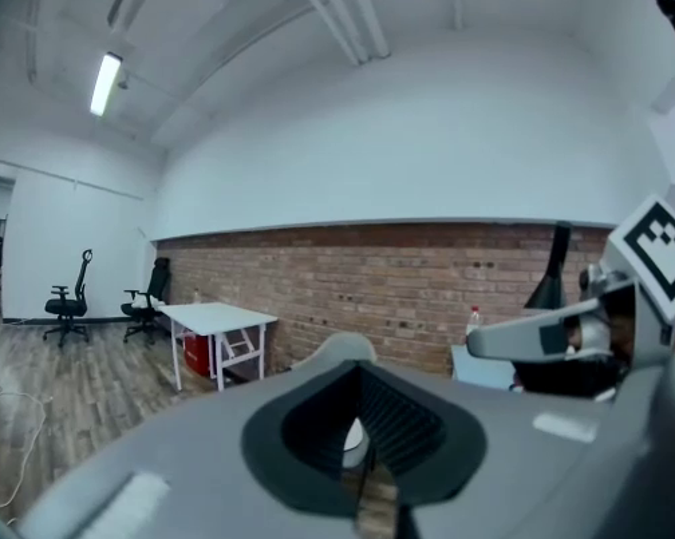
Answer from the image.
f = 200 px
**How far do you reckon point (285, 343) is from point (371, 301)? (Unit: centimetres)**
74.6 centimetres

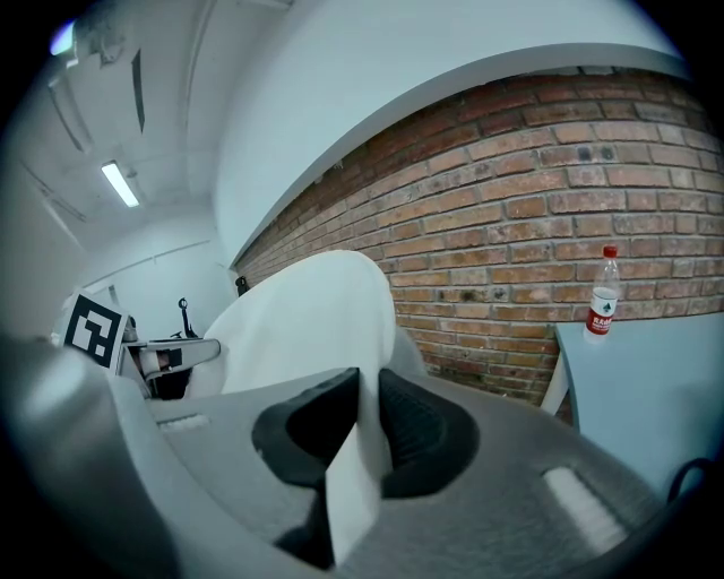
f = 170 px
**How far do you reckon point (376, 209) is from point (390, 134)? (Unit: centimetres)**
27.4 centimetres

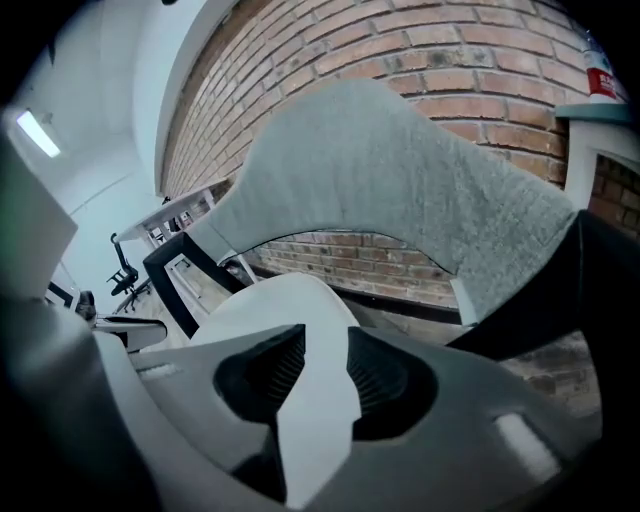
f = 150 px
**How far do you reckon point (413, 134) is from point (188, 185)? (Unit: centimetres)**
167.6 centimetres

